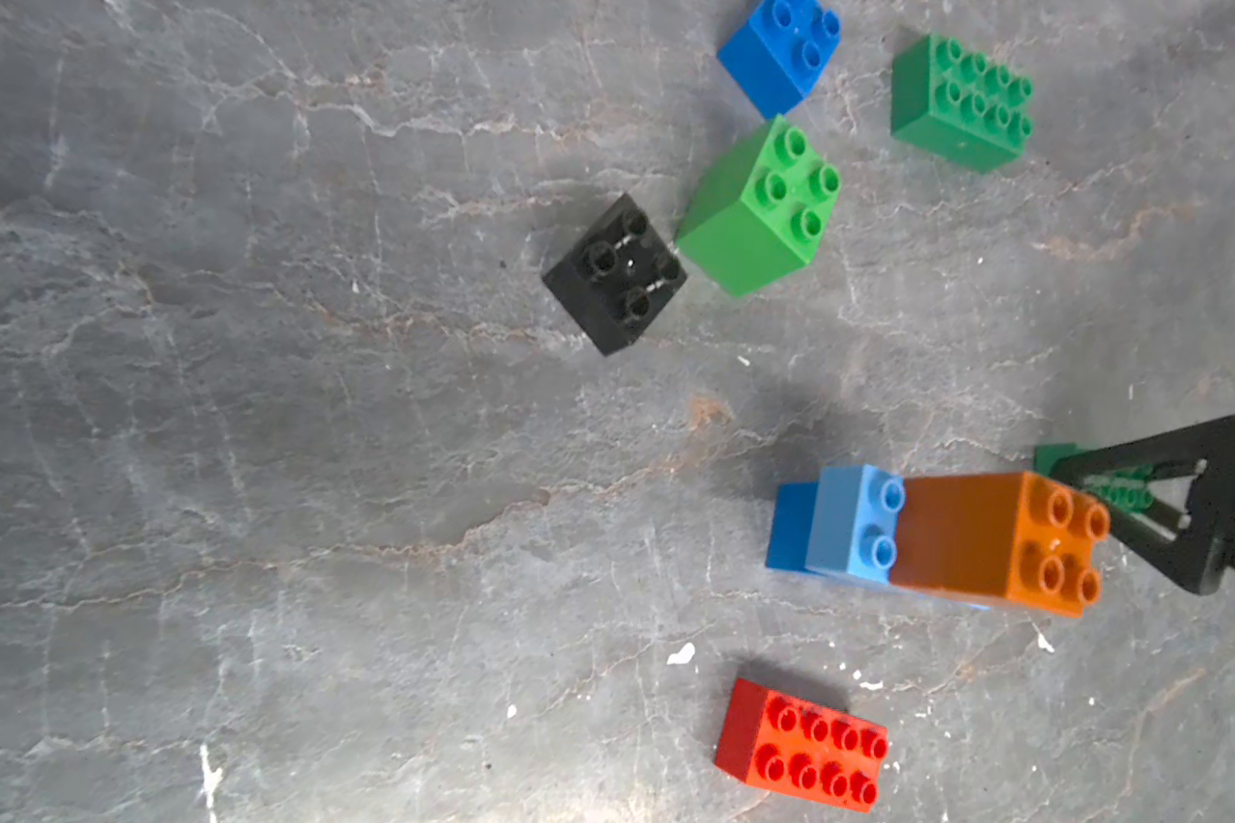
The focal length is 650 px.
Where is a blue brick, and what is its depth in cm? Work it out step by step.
Pixel: (777, 54)
Opposite edges: (749, 17), (822, 71)
Size in pixels = √((822 - 749)² + (71 - 17)²) = 91 px
True size ≈ 3.1 cm
Depth = focal length · true size / size in pixels = 650 · 3.1 / 91 = 22.1 cm
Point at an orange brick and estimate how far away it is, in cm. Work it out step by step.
Pixel: (996, 536)
Opposite edges: (992, 604), (1011, 472)
Size in pixels = √((1011 - 992)² + (604 - 472)²) = 133 px
True size ≈ 3.3 cm
Depth = focal length · true size / size in pixels = 650 · 3.3 / 133 = 16.1 cm
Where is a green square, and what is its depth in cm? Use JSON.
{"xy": [751, 231], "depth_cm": 20.5}
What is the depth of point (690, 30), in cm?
23.1
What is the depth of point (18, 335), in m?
0.149
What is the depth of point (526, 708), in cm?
20.6
